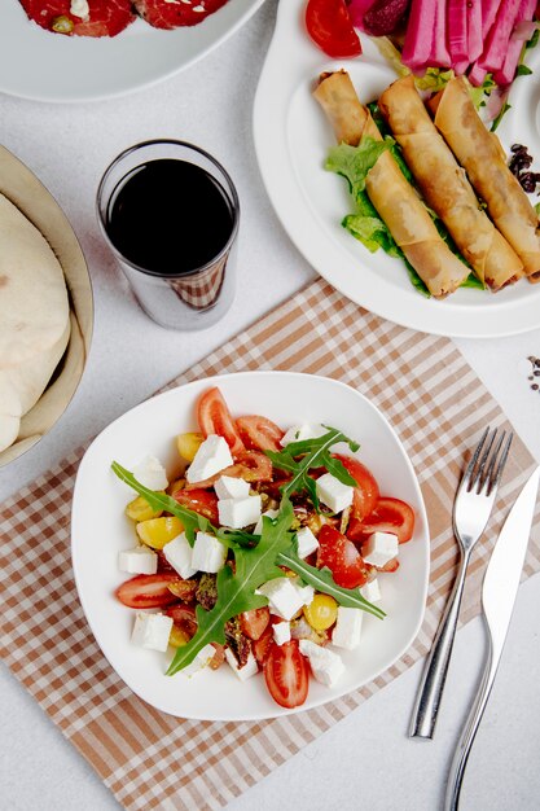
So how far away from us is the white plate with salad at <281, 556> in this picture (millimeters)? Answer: 718 mm
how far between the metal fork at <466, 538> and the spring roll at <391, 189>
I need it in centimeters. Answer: 21.9 cm
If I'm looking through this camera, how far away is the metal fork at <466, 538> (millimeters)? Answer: 801 mm
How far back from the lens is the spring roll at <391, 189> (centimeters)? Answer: 79.8 cm
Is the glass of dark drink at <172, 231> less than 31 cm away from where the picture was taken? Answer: no
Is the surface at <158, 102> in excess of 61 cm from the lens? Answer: yes
